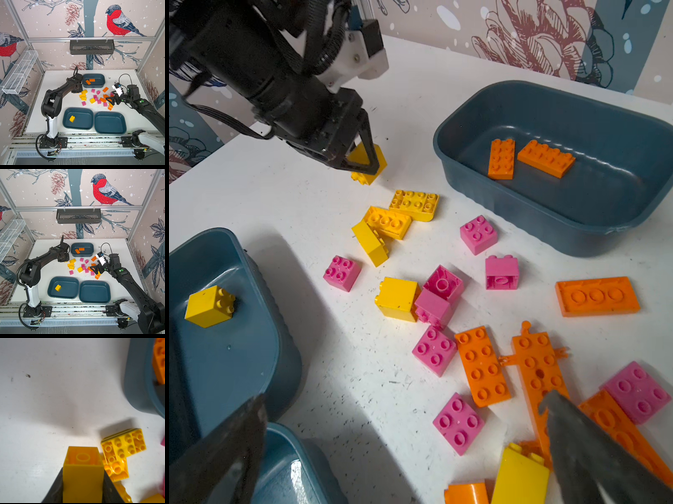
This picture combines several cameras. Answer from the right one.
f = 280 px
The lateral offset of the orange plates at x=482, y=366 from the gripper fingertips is 7.2 centimeters to the right.
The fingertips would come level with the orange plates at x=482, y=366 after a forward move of 12.6 centimeters.
